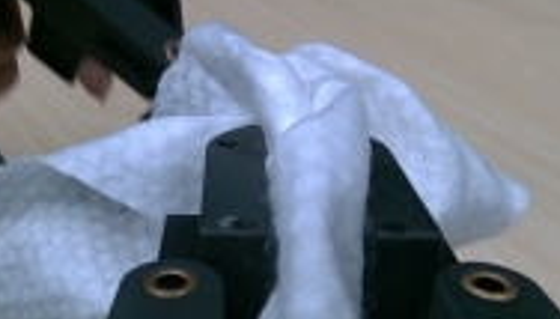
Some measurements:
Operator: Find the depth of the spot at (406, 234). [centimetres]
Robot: Approx. 7.8 centimetres.
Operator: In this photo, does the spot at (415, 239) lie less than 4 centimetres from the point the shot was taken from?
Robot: No.
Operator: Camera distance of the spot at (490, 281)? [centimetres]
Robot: Approx. 7.2 centimetres.
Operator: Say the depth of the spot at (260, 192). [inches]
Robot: Approx. 3.3 inches.
